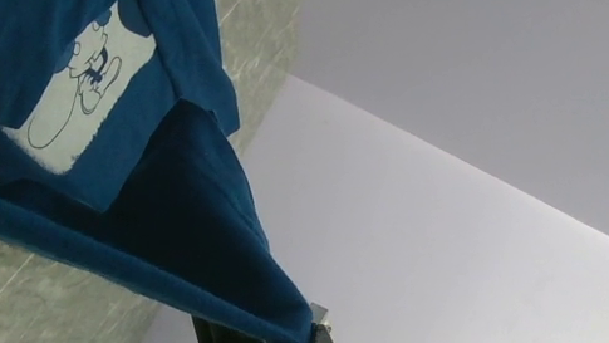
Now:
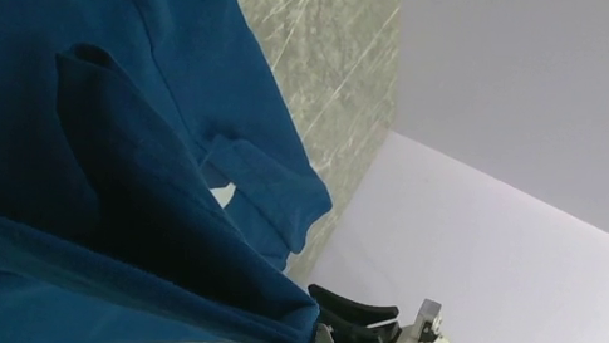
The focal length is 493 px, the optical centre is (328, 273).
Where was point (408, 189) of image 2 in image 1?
[308, 131]
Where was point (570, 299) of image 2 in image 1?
[459, 234]
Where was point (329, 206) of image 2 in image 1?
[237, 126]
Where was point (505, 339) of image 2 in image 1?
[403, 272]
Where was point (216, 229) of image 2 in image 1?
moved
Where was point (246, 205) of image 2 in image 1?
[162, 74]
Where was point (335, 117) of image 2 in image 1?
[247, 20]
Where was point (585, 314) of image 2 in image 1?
[472, 247]
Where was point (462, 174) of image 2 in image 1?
[359, 118]
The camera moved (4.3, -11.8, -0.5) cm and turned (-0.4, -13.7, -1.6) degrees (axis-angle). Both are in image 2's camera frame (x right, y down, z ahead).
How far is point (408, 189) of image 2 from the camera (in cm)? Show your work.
Match in image 1: (308, 131)
Lens distortion: small
With the camera's turn undone = (308, 131) rotated by (0.4, 13.7, 1.6) degrees = (431, 125)
Disparity in y = 125 - 189 = -64 px
Pixels from centre = 125 - 273 = -148 px
Depth = (focal length * move down - pixels from centre * move ahead) / disparity = (493 * (-11.8) - (-148) * (-0.5)) / (-64) = (-5817.4 - 74) / (-64) = -5891.4 / (-64) = 92.1 cm
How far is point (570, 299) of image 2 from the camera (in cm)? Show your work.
Match in image 1: (459, 234)
Lens distortion: small
With the camera's turn undone = (459, 234) rotated by (0.4, 13.7, 1.6) degrees = (598, 232)
Disparity in y = 232 - 299 = -67 px
Pixels from centre = 232 - 273 = -41 px
Depth = (focal length * move down - pixels from centre * move ahead) / disparity = (493 * (-11.8) - (-41) * (-0.5)) / (-67) = (-5817.4 - 20.5) / (-67) = -5837.9 / (-67) = 87.1 cm
